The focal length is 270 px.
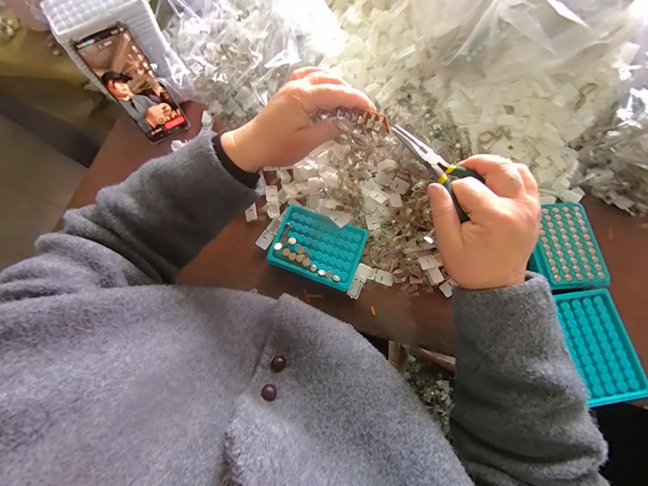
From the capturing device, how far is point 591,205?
17.62 inches

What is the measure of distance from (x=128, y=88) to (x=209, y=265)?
0.304 metres

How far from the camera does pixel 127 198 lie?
283mm

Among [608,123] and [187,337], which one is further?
[608,123]

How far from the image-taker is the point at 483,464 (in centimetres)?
23.9

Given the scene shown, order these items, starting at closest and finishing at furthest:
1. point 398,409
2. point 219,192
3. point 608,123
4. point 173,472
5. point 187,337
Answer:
point 173,472
point 398,409
point 187,337
point 219,192
point 608,123

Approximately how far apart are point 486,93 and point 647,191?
28.1 centimetres

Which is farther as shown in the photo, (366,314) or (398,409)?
(366,314)

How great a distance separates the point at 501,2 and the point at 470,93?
11.6cm

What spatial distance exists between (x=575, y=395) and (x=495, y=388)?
0.054 metres

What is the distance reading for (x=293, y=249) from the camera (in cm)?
41.9

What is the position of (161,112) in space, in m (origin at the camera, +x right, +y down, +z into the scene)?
(-0.281, -0.225, 0.473)

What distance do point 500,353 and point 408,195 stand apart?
27.3cm

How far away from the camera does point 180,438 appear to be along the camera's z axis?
19.3cm

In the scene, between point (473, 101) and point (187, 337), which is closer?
point (187, 337)

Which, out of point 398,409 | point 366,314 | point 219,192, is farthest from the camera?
point 366,314

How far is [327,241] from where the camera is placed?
425 mm

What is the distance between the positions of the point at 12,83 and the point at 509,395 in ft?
3.307

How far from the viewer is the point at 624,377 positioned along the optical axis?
0.347 metres

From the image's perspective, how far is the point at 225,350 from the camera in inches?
10.92

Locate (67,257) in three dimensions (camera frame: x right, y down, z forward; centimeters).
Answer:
(-23.6, 1.3, 25.3)

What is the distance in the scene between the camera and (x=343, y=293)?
41.6cm

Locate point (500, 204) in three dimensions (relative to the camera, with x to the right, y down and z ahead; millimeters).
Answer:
(140, -30, 218)
